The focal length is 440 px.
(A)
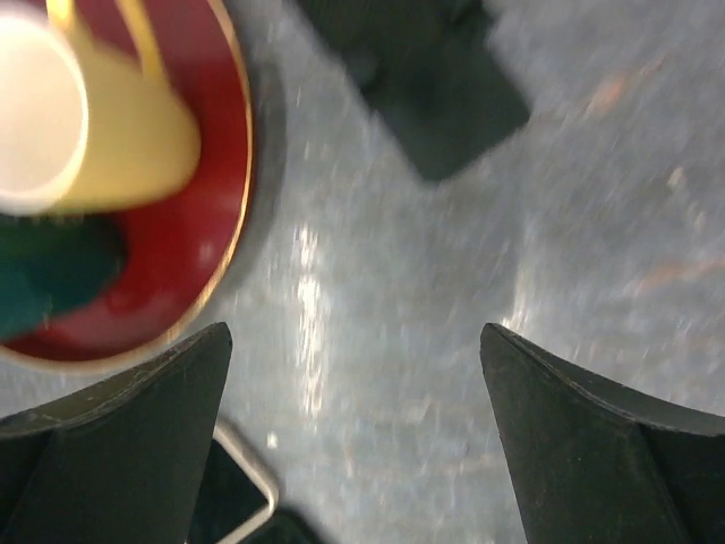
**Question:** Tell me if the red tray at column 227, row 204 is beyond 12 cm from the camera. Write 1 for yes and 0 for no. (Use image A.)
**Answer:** 1

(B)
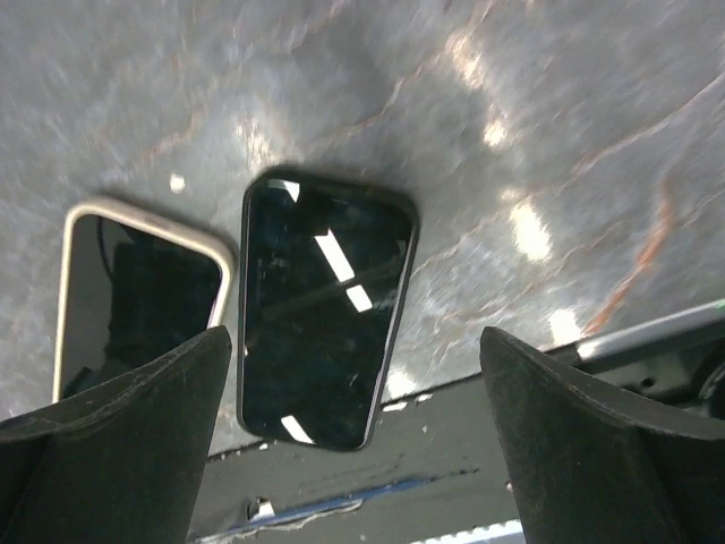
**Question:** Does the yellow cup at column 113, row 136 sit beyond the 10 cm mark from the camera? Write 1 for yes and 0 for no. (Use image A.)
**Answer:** 1

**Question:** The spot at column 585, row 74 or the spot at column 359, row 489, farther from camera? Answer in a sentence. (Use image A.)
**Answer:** The spot at column 359, row 489 is the more distant one.

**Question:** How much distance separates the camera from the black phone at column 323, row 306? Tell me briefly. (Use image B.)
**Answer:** Around 20.6 cm.

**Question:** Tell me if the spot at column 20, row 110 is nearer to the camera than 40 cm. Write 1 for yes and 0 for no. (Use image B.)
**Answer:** 1

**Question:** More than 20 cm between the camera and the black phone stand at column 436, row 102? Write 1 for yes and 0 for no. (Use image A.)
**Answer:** 1

